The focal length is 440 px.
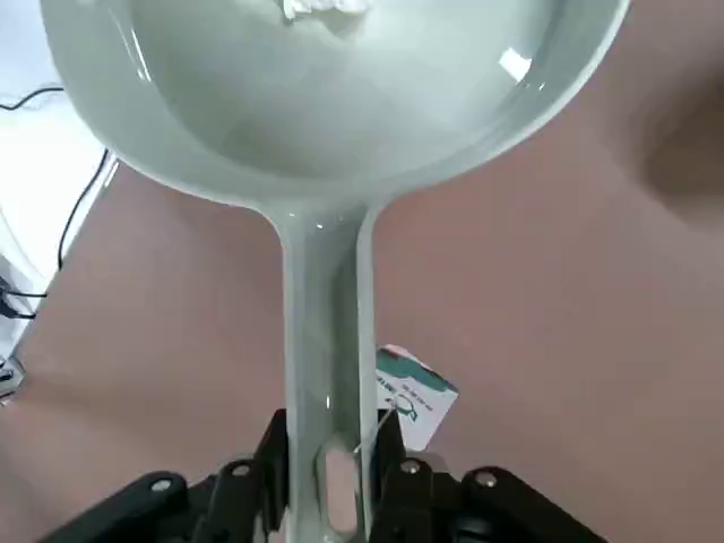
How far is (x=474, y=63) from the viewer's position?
0.619ft

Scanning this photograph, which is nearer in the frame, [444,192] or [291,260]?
[291,260]

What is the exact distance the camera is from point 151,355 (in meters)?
0.602

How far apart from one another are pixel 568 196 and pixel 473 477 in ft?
1.230

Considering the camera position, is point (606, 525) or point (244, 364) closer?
point (606, 525)

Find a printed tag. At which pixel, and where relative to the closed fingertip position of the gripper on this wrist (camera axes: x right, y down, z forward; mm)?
(414, 395), offset (66, 83, 338)

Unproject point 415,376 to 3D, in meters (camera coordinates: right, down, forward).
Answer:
(0.058, 0.115, 0.490)

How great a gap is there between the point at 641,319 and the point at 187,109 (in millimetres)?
423

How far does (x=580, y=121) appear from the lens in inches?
15.81

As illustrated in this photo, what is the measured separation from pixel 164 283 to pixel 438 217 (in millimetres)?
368

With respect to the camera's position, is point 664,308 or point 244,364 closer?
point 664,308

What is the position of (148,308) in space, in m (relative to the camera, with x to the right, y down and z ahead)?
(-0.291, 0.047, 0.590)

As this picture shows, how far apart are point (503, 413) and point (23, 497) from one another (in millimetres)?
795

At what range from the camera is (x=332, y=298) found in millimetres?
148

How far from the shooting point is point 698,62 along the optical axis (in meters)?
0.368

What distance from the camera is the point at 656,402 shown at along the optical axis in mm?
420

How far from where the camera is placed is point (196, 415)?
0.594 m

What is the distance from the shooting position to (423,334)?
0.480m
